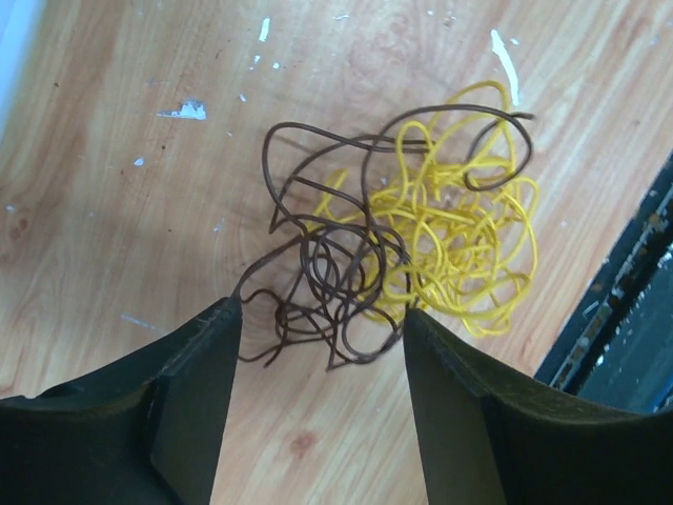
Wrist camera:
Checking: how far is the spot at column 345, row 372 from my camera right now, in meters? 0.232 meters
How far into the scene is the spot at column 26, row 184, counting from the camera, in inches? 6.6 inches
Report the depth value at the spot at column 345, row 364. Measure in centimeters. 23.1 centimeters
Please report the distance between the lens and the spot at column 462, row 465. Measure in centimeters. 8.4 centimeters
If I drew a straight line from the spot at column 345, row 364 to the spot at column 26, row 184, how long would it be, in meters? 0.160 meters
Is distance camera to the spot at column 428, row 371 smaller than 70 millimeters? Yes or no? No
